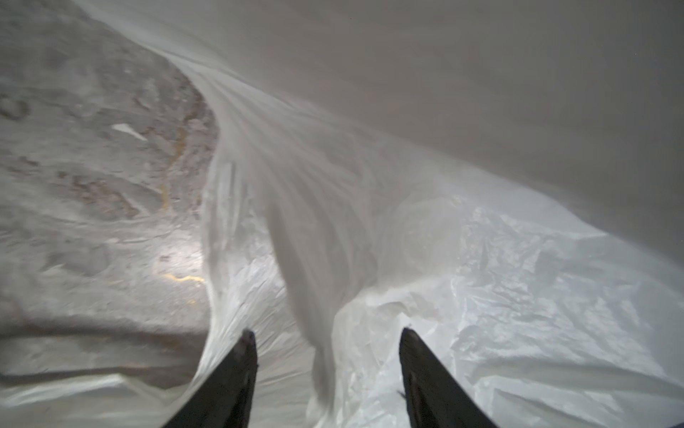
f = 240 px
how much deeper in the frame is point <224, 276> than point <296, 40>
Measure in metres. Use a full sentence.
The depth gap between point <296, 40> and the farther point <224, 276> is 0.027 m.

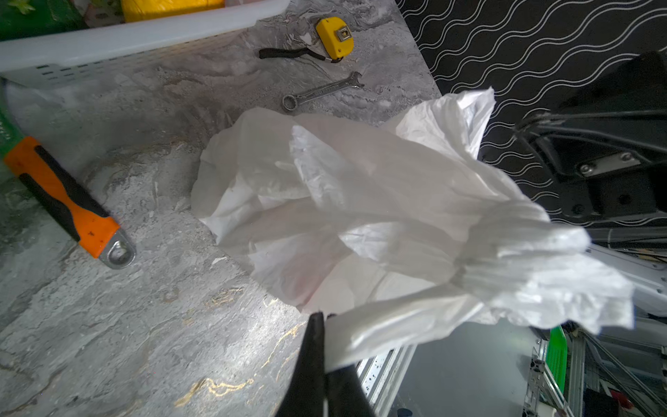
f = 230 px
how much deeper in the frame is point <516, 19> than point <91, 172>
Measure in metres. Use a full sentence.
The depth gap between point <91, 172> and the farther point <516, 19> is 0.238 m.

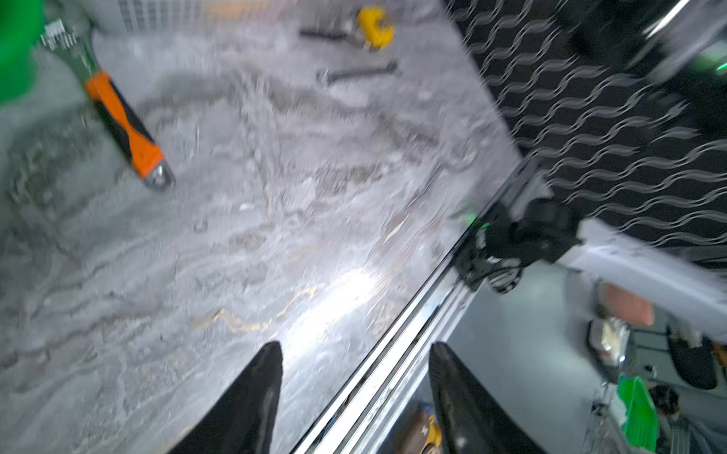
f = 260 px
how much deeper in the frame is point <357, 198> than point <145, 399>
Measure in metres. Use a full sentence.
The depth gap between point <145, 399> and the farther point <357, 198> is 0.145 m.

